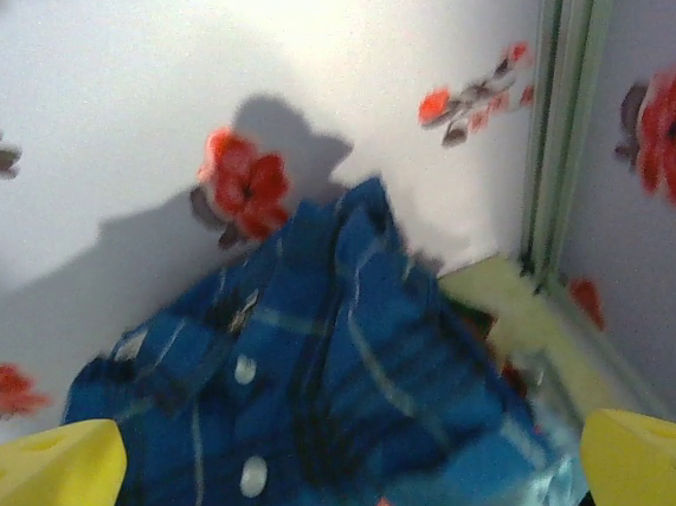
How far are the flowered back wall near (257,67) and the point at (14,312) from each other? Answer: About 11.9 in
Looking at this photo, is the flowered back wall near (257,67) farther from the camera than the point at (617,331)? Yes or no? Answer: No
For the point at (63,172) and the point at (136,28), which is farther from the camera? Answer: The point at (63,172)
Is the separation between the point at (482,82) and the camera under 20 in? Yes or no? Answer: Yes
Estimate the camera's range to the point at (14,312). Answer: About 15.8 in
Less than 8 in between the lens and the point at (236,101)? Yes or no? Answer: No
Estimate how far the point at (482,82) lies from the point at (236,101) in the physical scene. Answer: About 8.0 in
